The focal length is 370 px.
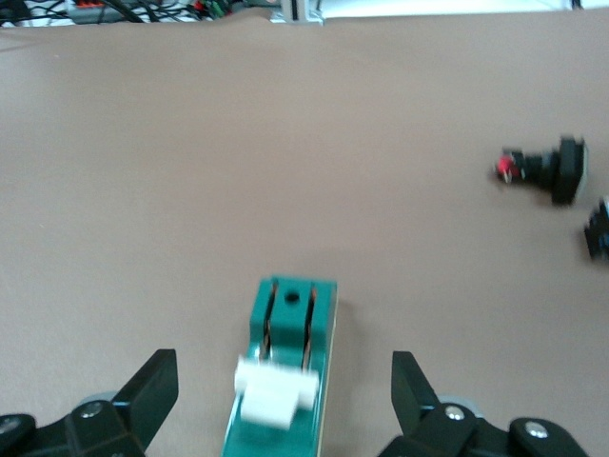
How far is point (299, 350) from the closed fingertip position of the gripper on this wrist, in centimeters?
2.8

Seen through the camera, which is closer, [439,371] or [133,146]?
[439,371]

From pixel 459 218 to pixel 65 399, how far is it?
29.8 centimetres

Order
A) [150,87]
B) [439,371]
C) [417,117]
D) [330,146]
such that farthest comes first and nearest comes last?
[150,87] > [417,117] > [330,146] > [439,371]

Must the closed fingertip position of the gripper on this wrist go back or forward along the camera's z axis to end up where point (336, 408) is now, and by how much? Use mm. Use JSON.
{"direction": "forward", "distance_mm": 41}

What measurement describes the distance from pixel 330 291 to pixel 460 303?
10.0 centimetres

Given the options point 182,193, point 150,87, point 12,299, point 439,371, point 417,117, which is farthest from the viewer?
point 150,87

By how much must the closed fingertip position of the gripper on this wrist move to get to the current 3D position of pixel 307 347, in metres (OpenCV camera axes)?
(0.011, -0.001, 0.031)

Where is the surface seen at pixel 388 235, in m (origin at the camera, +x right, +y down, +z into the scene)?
(0.063, 0.002, 0.287)

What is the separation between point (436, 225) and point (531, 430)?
8.20 inches

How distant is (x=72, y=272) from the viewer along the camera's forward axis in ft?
0.922

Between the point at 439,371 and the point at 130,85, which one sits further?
the point at 130,85

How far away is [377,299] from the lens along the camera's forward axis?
250mm

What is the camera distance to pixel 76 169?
366 millimetres

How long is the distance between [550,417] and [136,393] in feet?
0.680

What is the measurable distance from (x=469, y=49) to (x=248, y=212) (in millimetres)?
389

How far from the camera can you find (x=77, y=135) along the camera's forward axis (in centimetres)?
40.7

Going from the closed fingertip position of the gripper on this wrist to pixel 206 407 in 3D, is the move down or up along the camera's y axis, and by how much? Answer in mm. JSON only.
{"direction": "down", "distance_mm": 39}

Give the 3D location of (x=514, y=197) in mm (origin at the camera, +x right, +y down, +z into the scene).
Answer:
(172, -29, 304)

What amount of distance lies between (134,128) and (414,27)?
423mm

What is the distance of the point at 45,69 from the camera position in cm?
52.7

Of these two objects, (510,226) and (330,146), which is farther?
(330,146)

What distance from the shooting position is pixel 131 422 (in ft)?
0.373

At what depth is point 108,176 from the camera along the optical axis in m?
0.355

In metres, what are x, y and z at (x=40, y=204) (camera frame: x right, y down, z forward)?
(-0.245, -0.026, 0.335)

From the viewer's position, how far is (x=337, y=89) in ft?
1.434

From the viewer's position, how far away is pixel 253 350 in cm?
19.5
